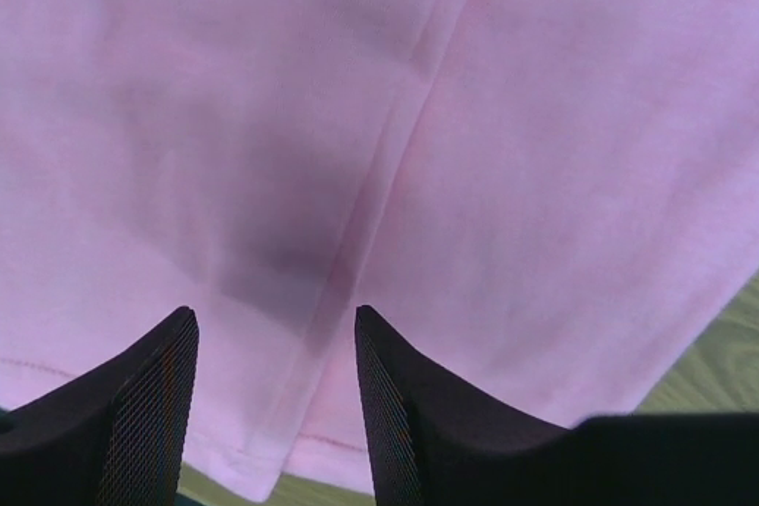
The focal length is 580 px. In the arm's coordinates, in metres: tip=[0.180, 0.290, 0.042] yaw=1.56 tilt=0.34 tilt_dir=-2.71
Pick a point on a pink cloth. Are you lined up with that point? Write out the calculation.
Pink cloth: pixel (462, 112)
Where the gripper would land: (287, 272)
Offset right in the picture ≈ 0.041 m
Offset up in the picture ≈ 0.050 m
Picture right, in the arm's axes = (cos(yaw), sin(yaw)) = (cos(1.56), sin(1.56)) = (0.011, 1.000)
Picture up, in the arm's axes = (-sin(yaw), cos(yaw)) = (-1.000, 0.011)
Move = offset right * picture right + offset up * picture up = 0.041 * (0.011, 1.000) + 0.050 * (-1.000, 0.011) = (-0.050, 0.042) m
New position = tip + move = (0.180, 0.290) + (-0.050, 0.042) = (0.130, 0.332) m
Length of the move = sqrt((-0.050)^2 + 0.042^2) = 0.065 m
Lined up (within 0.02 m)? 0.065 >= 0.02, so no
